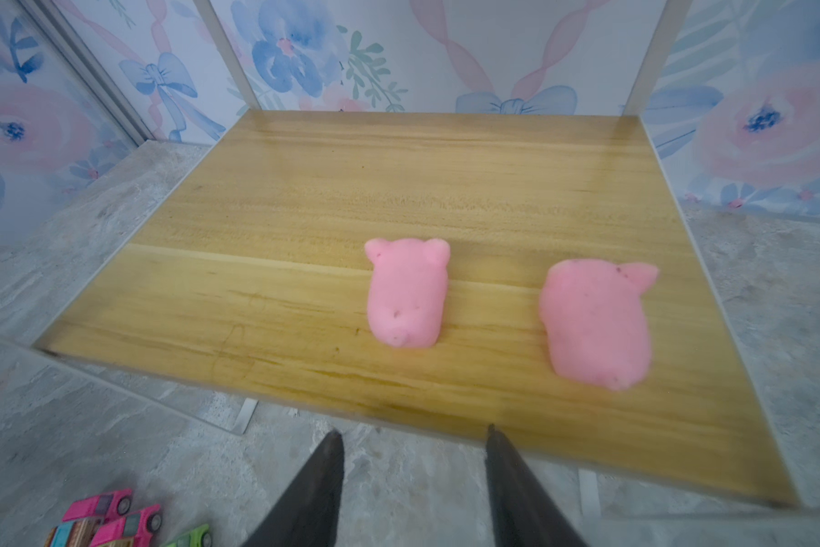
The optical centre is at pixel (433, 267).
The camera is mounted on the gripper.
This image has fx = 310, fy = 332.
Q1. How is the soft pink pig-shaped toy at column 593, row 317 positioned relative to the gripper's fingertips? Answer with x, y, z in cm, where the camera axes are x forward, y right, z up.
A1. (0.2, 5.8, 3.7)

